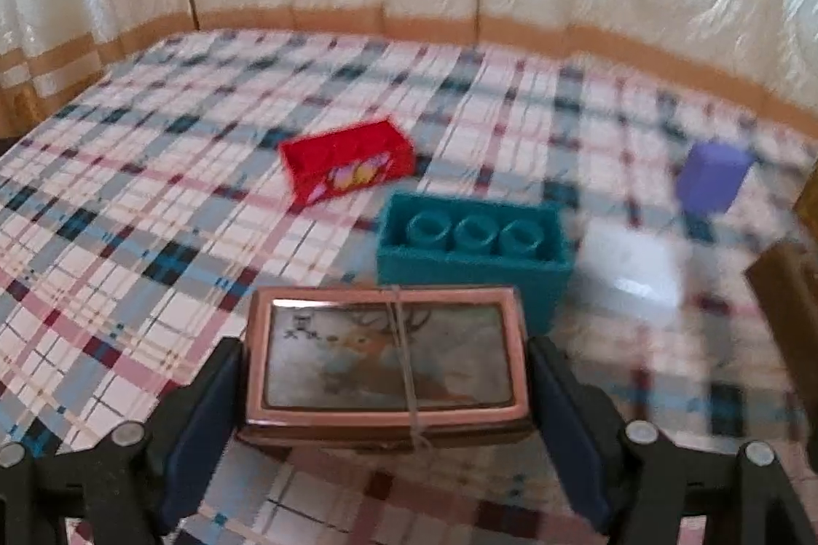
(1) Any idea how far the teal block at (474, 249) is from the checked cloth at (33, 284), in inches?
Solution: 8.6 in
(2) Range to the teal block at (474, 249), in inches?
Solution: 5.6 in
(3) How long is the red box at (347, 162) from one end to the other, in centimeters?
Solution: 6.4 cm
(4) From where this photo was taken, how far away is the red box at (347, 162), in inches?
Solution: 8.3 in
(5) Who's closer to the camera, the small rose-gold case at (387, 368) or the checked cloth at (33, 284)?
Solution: the small rose-gold case
